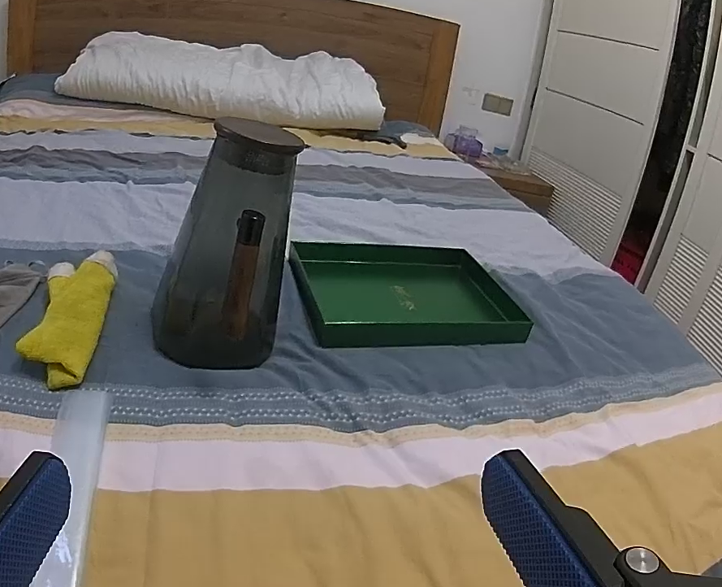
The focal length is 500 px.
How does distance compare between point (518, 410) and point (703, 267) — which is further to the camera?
point (703, 267)

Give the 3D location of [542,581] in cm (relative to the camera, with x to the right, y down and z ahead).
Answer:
(3.8, 5.5, 8.3)

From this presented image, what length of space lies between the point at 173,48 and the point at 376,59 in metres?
0.798

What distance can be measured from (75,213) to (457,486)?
67.7cm

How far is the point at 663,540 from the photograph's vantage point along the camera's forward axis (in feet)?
1.201

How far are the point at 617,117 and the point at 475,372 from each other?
160.2 cm

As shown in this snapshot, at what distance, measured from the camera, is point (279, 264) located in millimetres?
460

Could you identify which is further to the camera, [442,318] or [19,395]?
[442,318]

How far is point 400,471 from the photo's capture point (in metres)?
0.397

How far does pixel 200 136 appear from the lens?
1270 mm

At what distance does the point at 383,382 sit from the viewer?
0.497m

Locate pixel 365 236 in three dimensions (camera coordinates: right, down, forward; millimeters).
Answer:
(8, -94, 831)

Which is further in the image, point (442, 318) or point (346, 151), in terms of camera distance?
point (346, 151)

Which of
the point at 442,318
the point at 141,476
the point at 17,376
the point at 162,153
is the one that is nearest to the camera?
the point at 141,476

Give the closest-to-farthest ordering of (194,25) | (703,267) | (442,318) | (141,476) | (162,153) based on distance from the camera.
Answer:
(141,476)
(442,318)
(162,153)
(703,267)
(194,25)

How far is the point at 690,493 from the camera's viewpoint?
0.427m

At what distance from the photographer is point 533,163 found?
2.145 meters

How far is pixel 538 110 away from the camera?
2095 mm

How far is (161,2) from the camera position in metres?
1.527

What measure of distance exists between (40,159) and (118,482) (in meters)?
0.910

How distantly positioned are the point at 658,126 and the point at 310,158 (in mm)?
1269

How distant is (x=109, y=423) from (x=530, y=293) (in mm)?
631

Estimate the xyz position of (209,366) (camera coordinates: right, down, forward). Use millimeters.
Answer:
(-142, 69, 460)
